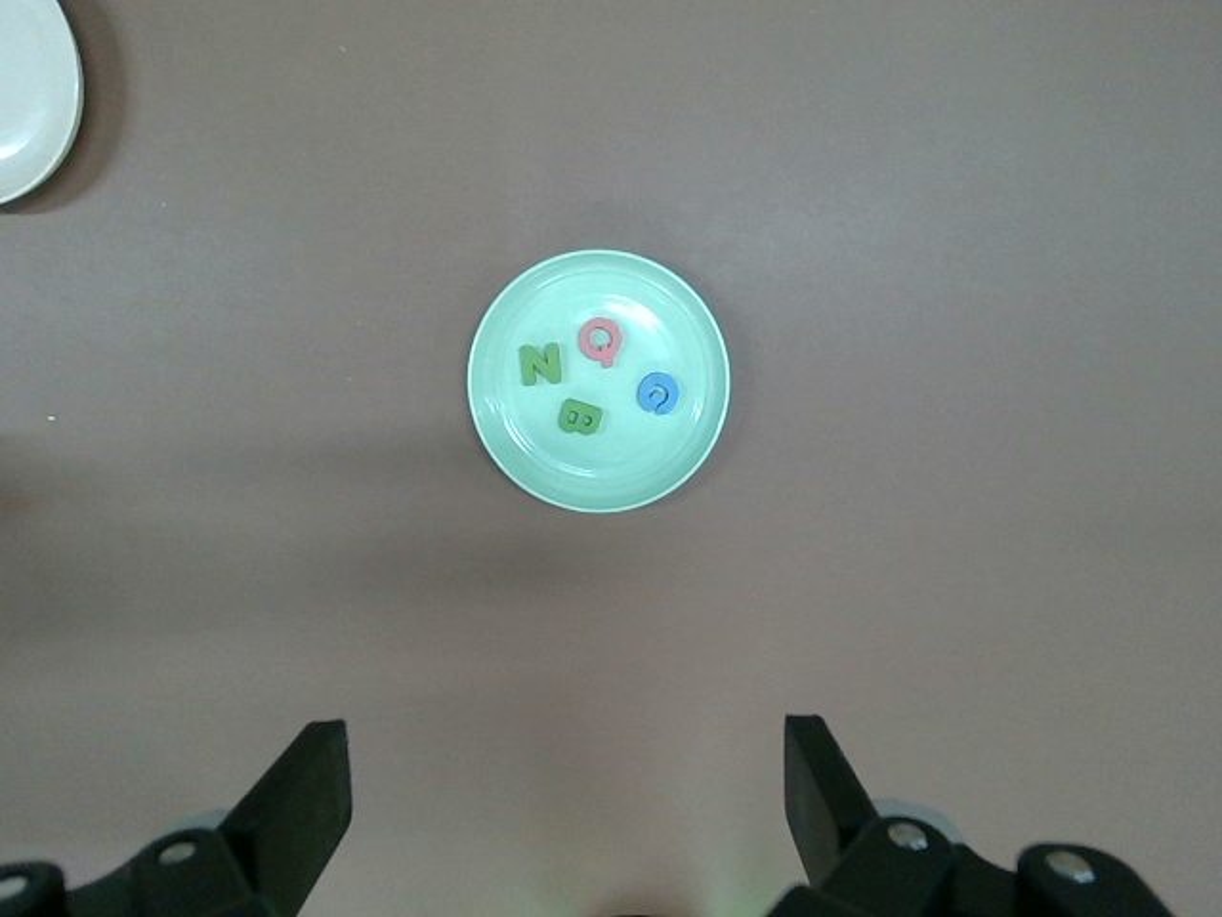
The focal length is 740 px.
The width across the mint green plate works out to 197 millimeters.
